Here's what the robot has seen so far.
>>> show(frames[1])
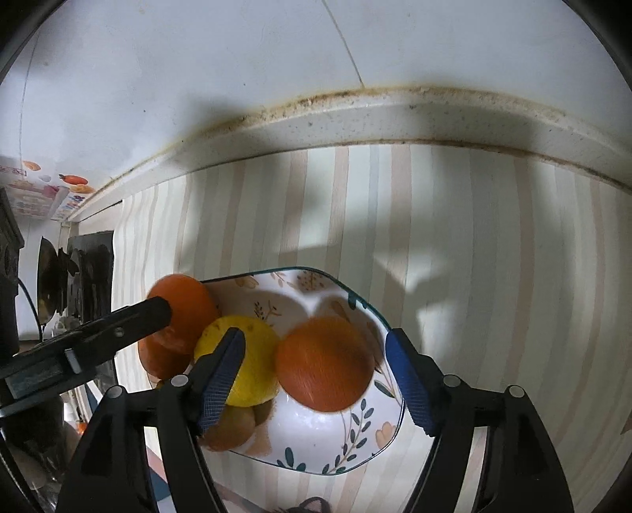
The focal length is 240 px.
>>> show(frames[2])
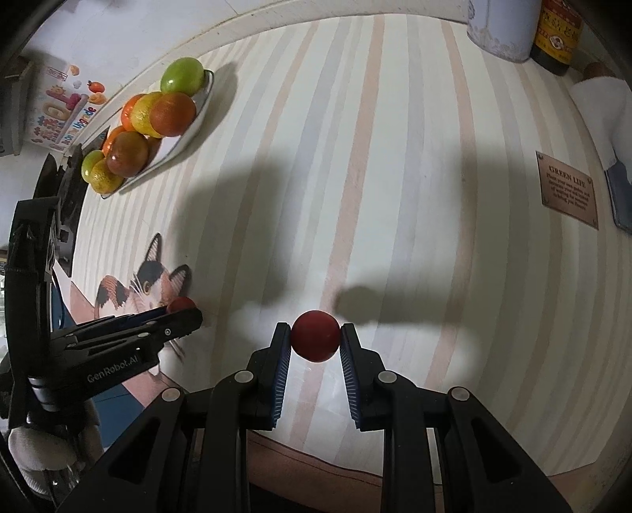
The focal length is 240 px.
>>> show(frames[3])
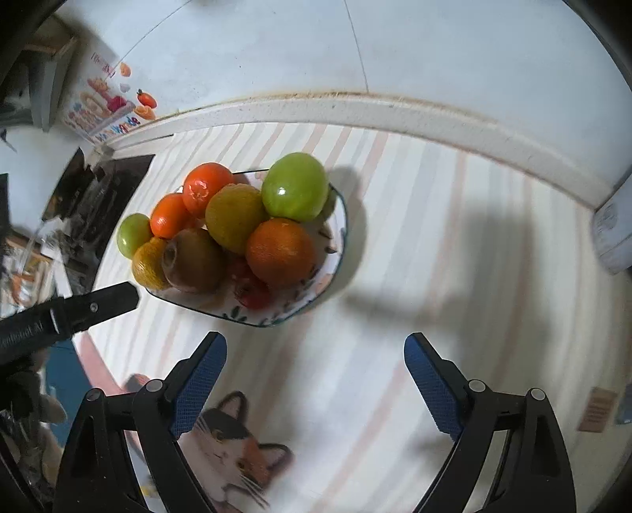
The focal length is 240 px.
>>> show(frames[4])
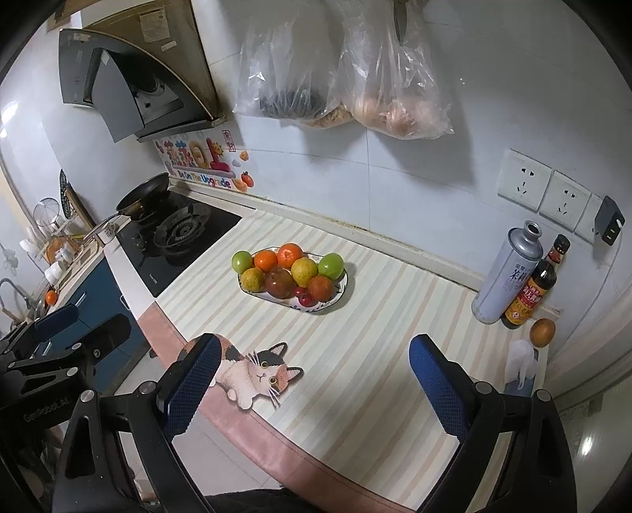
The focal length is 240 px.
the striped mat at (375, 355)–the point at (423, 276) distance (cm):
22.7
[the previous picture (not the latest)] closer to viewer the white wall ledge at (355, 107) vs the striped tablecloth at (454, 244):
striped tablecloth
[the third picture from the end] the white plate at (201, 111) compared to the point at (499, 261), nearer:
point at (499, 261)
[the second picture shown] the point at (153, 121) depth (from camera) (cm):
18.6
